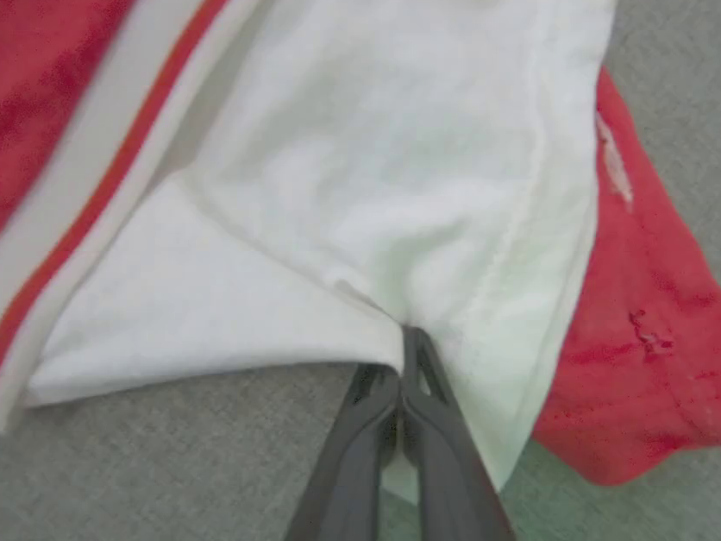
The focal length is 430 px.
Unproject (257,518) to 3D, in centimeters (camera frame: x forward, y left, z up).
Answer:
(8.8, 2.2, -5.3)

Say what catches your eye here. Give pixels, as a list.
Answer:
- white sleeve (386, 191)

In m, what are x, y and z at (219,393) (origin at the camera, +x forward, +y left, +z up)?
(0.094, 0.031, -0.027)

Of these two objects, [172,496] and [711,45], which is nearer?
[172,496]

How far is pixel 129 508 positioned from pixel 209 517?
0.017 m

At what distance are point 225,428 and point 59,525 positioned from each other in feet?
0.136

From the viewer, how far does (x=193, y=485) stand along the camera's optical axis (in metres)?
0.090

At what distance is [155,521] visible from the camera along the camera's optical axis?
0.292 ft

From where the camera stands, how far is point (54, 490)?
92 mm

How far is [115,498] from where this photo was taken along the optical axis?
3.54 inches

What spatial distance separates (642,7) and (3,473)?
199mm

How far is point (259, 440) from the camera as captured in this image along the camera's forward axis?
93mm

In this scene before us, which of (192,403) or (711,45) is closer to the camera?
(192,403)

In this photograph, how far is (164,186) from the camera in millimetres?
100

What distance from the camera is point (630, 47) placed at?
0.111m

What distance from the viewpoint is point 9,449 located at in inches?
3.70
